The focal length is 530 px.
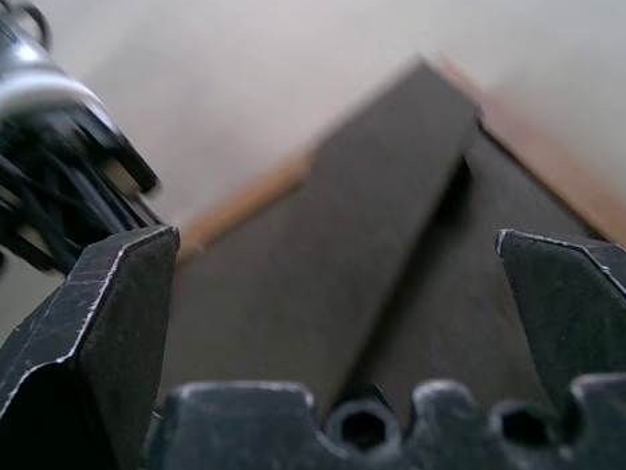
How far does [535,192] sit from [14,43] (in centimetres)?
22.0

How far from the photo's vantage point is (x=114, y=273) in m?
0.071

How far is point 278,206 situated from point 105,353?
12.5 centimetres

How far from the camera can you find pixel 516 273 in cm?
9.9

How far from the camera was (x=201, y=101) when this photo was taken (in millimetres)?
269

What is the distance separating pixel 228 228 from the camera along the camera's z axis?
202 mm

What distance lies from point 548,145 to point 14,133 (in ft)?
0.589

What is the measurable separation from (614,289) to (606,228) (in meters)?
0.080

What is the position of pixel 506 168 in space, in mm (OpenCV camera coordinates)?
(59, -20, 162)

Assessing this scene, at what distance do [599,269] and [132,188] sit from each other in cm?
16.3

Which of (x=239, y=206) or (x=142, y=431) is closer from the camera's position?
(x=142, y=431)

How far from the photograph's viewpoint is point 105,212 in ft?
0.572

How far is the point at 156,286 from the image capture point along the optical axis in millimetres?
88

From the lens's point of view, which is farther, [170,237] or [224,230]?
[224,230]

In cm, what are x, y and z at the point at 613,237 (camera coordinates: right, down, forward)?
(7.9, 0.1, 13.9)

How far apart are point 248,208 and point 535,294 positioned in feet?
0.415

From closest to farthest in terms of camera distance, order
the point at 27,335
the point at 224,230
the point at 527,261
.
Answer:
the point at 27,335 < the point at 527,261 < the point at 224,230

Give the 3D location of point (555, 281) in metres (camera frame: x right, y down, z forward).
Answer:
(0.039, 0.007, 0.085)

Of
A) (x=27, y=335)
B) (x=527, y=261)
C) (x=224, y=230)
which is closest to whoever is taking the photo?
(x=27, y=335)

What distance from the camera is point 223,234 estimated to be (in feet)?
0.660

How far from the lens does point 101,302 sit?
0.065m

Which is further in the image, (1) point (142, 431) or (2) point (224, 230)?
(2) point (224, 230)

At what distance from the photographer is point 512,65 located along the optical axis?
0.180 meters
